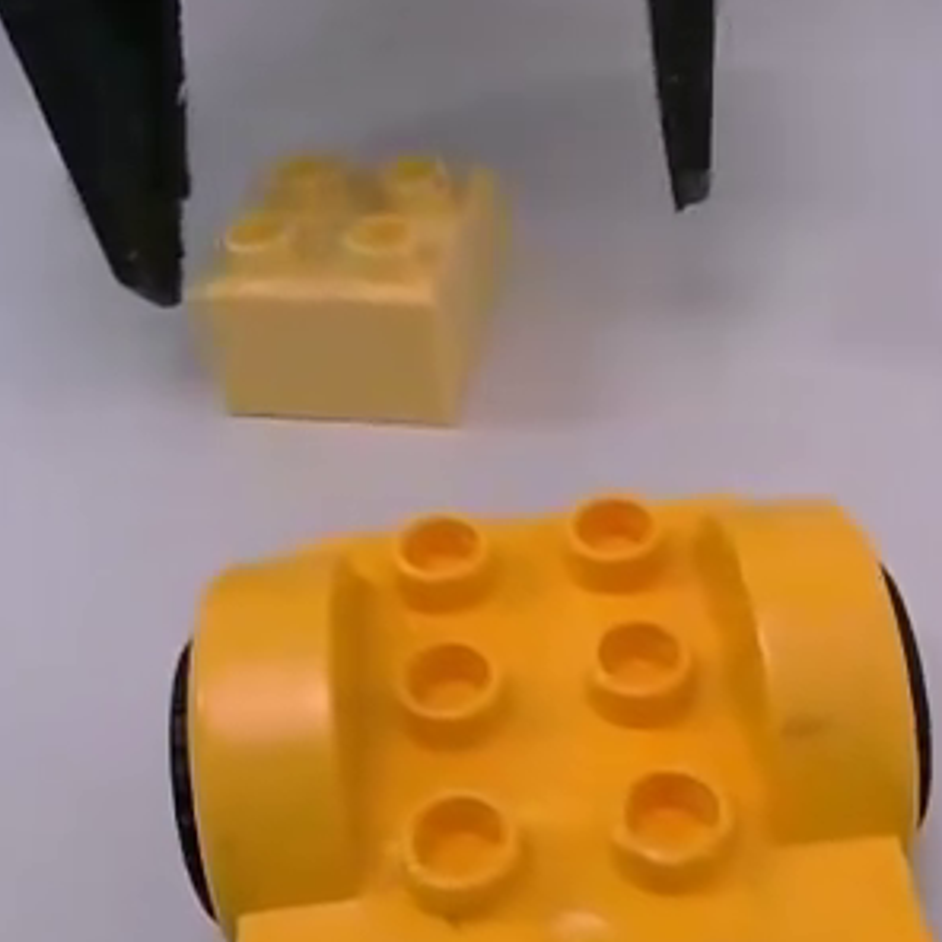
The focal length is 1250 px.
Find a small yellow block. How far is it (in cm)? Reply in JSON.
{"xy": [345, 294], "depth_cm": 15.4}
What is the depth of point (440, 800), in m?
0.095
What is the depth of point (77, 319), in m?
0.190
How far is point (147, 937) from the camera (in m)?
0.117
